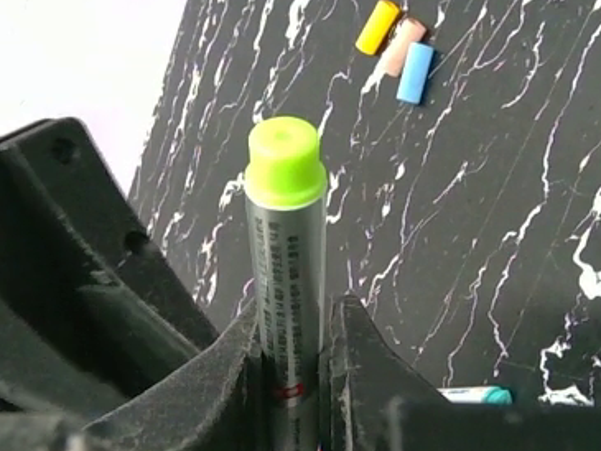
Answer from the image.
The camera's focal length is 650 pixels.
### Quick sanity check: the spot at x=99, y=392 more than 68 mm out from the camera?
A. No
B. Yes
B

### For the spot at x=346, y=170 and the pen at x=284, y=262, which is farther from the camera?
A. the pen at x=284, y=262
B. the spot at x=346, y=170
B

### Guess how far the spot at x=412, y=89 is from the lens.
A. 476 mm
B. 965 mm
C. 335 mm
D. 678 mm
C

### Looking at this photo, is the spot at x=443, y=318 or the spot at x=295, y=185 farther from where the picture was taken?
A. the spot at x=443, y=318
B. the spot at x=295, y=185
A

### Pick the farther one: the spot at x=5, y=257 or the spot at x=153, y=68.
A. the spot at x=153, y=68
B. the spot at x=5, y=257
A

